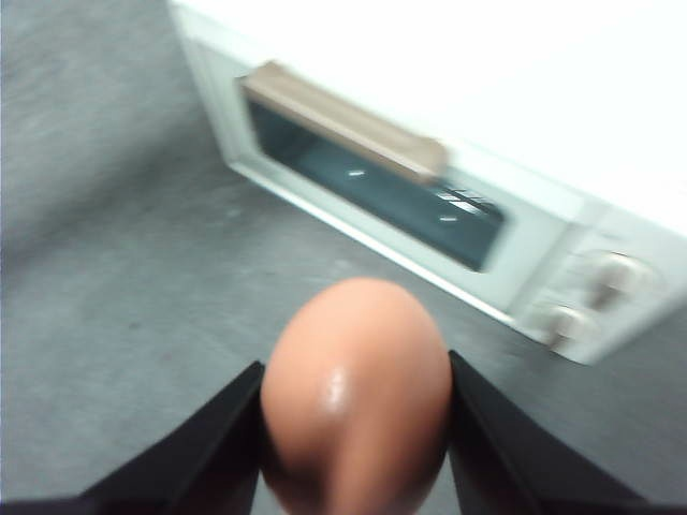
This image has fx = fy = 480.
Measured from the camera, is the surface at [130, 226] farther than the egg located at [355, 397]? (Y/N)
Y
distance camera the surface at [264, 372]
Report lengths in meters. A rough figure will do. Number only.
0.11
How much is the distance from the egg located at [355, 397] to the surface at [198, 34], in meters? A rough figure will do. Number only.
0.32
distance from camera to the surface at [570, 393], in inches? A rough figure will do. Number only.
15
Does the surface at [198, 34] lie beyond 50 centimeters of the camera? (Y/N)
N
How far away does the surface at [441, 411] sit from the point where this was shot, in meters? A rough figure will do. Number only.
0.10
